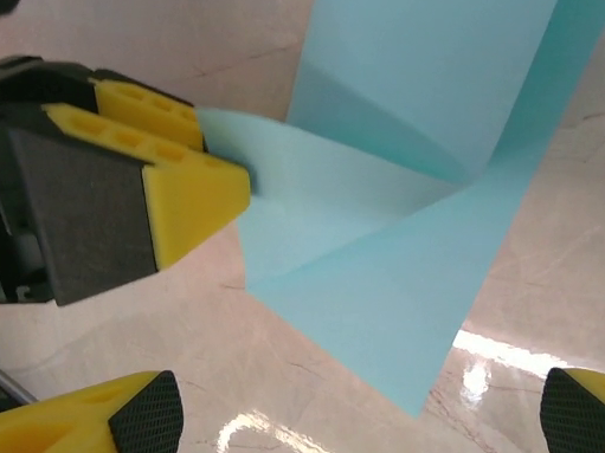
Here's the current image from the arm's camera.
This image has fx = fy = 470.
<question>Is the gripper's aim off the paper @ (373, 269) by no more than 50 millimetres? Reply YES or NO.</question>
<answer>YES.</answer>
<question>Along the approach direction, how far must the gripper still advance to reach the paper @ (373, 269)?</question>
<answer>80 millimetres forward.</answer>
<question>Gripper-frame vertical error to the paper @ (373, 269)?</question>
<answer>22 millimetres down.</answer>
